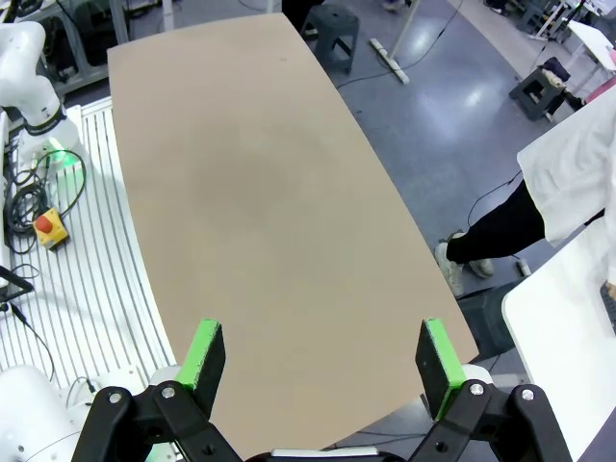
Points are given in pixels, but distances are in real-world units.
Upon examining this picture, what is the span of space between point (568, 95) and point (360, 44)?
7.005 ft

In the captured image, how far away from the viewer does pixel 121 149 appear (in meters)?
0.726

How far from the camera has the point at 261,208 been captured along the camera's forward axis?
29.12 inches

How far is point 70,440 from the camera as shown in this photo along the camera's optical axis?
1.007ft

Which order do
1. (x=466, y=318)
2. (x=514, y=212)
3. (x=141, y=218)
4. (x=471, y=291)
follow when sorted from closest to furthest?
(x=141, y=218) → (x=514, y=212) → (x=466, y=318) → (x=471, y=291)

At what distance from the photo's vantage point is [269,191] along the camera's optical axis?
75.7 cm

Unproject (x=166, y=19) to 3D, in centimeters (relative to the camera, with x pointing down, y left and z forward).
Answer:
(-121.9, 79.7, 156.4)

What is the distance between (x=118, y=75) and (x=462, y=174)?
199.1cm

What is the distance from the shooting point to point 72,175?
81.9 cm

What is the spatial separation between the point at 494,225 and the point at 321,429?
1105 mm

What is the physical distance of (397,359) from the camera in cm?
67.2

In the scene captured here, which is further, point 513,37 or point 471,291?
point 513,37

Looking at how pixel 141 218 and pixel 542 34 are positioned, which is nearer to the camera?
pixel 141 218

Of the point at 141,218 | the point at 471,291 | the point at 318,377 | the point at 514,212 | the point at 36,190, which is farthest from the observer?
the point at 471,291

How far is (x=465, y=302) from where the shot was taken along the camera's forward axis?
1409mm

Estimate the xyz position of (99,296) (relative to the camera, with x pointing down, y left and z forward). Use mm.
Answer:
(142, 506, 726)

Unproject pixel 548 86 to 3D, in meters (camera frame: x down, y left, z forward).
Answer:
(-1.267, -1.987, 2.228)

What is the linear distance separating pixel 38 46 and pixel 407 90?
229.6 centimetres

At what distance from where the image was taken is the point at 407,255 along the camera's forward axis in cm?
76.5

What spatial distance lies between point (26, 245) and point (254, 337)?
2.253 ft

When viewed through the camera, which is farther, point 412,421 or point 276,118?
point 412,421

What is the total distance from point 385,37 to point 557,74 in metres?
1.509

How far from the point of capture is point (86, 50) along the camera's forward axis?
1.631 m
